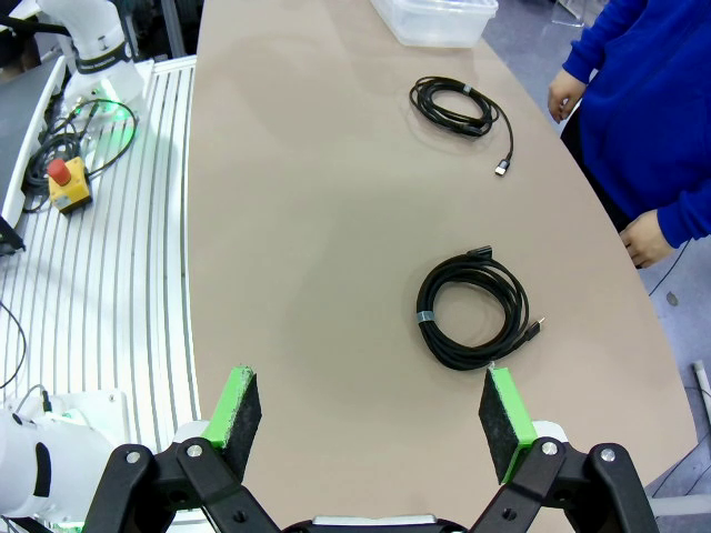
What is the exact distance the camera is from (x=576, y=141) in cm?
76.5

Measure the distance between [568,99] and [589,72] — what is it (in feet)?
0.283

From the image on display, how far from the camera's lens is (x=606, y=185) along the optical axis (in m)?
0.682

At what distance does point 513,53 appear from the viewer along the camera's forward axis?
2.405m

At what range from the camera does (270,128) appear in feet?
1.791

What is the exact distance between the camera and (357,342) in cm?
41.2

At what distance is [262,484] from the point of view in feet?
1.104

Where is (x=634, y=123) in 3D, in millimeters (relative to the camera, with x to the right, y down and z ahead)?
(497, -275, 557)

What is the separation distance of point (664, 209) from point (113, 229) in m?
0.963

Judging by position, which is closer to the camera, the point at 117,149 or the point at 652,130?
the point at 652,130

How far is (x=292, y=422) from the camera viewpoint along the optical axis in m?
0.368

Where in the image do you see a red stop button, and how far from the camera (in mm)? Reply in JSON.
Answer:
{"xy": [67, 183], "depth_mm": 580}

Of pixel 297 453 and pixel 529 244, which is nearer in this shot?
pixel 297 453

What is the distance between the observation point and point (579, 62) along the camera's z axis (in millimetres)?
693

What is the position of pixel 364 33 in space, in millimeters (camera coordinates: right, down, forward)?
(15, -484, 695)

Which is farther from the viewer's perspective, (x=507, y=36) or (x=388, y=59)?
(x=507, y=36)

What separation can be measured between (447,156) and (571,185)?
20.8 cm

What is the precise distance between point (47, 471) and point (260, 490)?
0.753 ft
